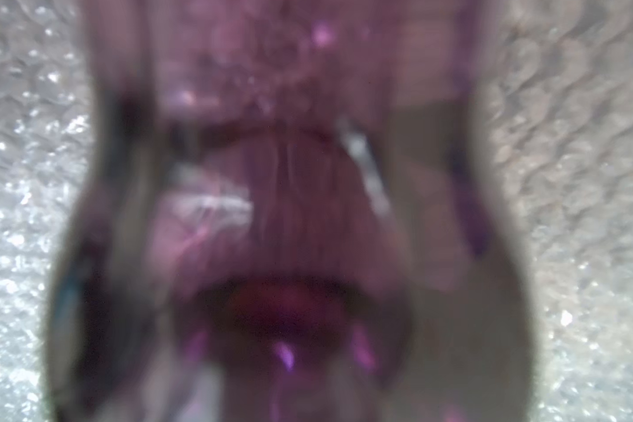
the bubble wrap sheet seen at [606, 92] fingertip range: 0.11 m
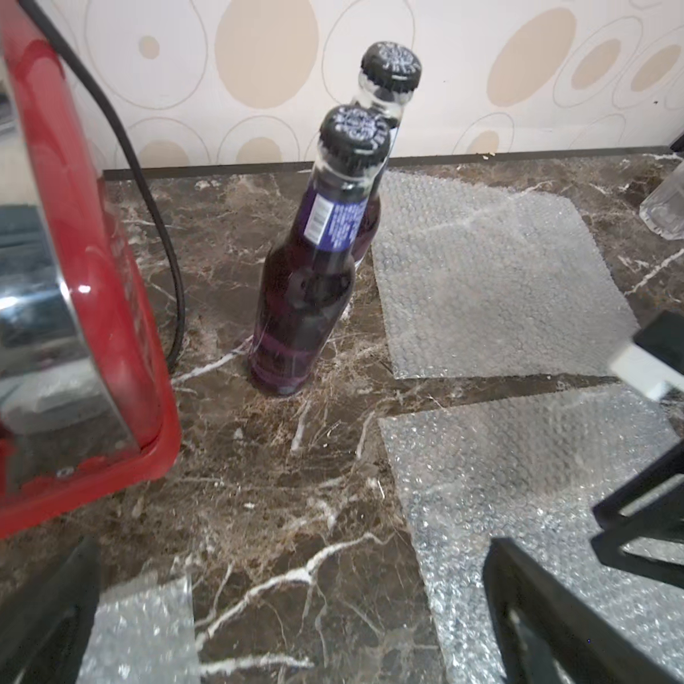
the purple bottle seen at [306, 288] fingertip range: 0.13 m
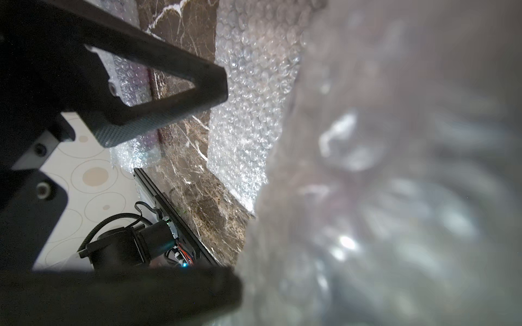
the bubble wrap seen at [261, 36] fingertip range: 0.15 m
